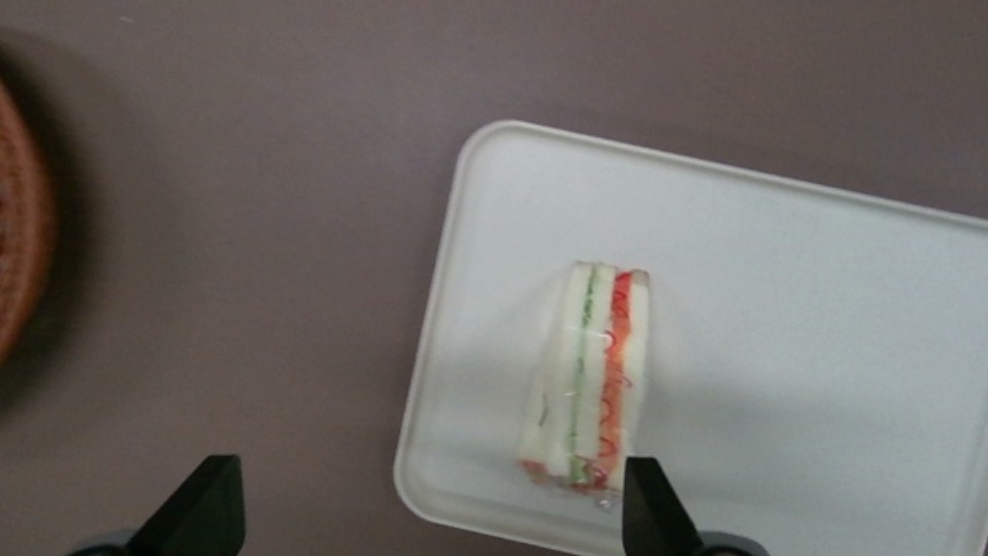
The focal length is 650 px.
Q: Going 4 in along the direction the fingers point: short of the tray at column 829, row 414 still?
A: Yep.
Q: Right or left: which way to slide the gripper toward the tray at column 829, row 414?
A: Right.
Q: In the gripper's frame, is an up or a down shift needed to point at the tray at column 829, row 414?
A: Down.
